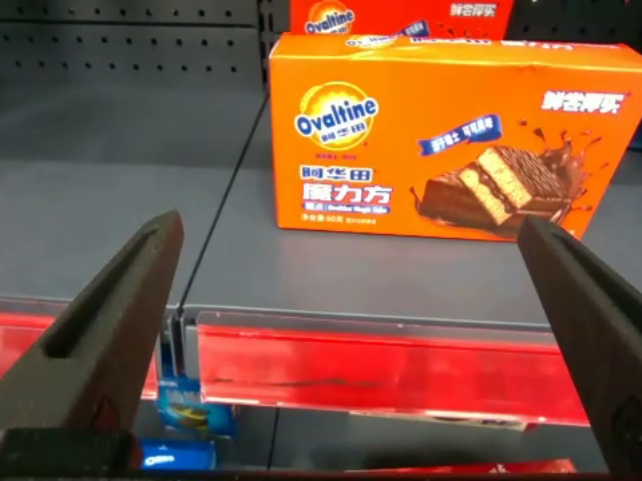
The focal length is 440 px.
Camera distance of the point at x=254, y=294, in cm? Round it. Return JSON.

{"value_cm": 23}

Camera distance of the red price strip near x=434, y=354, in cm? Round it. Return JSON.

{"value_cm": 22}

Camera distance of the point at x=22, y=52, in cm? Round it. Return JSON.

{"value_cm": 44}

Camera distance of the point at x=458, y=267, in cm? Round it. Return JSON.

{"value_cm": 25}

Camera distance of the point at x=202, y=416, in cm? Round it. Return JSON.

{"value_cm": 56}

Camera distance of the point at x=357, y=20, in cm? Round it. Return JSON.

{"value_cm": 39}

